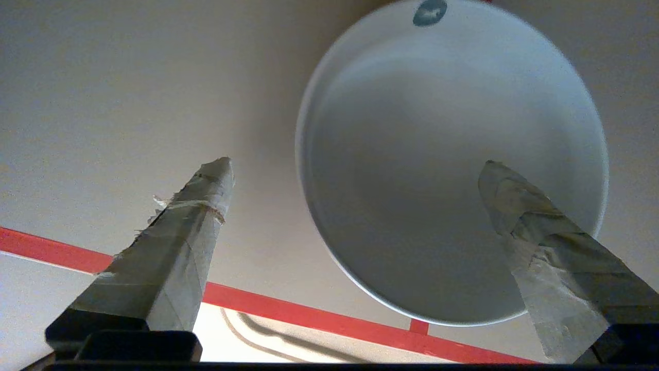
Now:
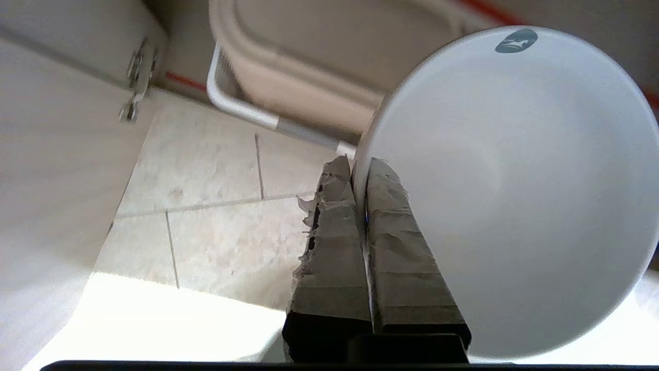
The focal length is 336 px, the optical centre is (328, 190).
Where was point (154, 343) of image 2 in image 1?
out of view
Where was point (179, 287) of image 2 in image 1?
out of view
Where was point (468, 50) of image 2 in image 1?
moved
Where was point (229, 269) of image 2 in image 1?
out of view
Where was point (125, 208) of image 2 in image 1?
out of view
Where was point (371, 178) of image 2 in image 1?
moved
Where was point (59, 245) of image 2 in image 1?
out of view
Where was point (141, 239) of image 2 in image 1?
out of view
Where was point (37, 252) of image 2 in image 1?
out of view
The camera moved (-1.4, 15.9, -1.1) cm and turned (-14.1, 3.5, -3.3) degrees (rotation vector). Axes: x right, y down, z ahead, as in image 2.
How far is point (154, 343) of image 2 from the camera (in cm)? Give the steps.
Same point in image 1: out of view, so can't triangulate
Estimated depth ≈ 66.5 cm
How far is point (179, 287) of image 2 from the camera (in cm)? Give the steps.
Same point in image 1: out of view, so can't triangulate
Estimated depth ≈ 66.5 cm
